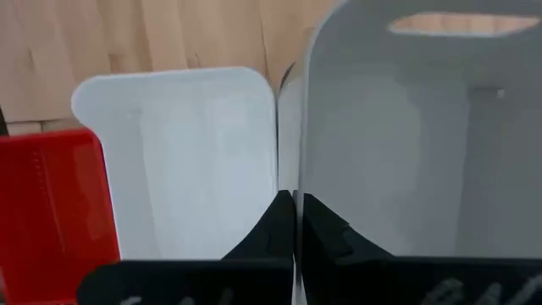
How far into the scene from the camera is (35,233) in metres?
0.27

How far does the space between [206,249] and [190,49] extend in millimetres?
230

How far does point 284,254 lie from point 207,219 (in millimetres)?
261

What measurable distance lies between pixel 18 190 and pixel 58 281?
0.10 metres

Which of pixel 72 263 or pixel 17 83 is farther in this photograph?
pixel 17 83

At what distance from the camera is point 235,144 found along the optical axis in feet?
0.96

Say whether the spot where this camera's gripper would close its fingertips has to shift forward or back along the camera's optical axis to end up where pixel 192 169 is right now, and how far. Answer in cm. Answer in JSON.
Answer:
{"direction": "forward", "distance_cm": 18.9}

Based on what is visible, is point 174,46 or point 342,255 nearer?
point 342,255

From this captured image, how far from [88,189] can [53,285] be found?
0.10 meters

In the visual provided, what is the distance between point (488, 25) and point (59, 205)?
0.51 metres

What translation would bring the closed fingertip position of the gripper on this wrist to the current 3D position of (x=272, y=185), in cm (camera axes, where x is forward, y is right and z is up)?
(19.1, -0.7, -1.5)

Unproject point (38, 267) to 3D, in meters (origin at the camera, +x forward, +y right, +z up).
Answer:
(0.262, -0.221, -0.109)

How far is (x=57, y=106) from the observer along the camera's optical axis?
33.1 cm

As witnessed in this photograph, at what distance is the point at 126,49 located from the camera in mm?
319

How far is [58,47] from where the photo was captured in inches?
12.61

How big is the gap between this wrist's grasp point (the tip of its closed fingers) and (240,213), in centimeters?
20.5

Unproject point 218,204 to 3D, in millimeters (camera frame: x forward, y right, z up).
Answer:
(303, -55, -56)

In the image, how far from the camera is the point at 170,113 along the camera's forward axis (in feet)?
0.94

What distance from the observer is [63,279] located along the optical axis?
26.7cm

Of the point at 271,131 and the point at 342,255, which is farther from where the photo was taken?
the point at 271,131

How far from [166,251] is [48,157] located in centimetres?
16.1

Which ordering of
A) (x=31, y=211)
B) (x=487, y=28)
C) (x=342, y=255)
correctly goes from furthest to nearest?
1. (x=487, y=28)
2. (x=31, y=211)
3. (x=342, y=255)

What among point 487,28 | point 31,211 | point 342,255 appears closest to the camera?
point 342,255

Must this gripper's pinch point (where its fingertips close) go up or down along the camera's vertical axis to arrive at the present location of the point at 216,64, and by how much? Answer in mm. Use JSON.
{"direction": "up", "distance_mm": 122}

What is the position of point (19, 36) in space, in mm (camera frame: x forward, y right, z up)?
(319, -292, 137)

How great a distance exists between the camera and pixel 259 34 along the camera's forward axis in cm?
31.4

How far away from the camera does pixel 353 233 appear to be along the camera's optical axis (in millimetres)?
71
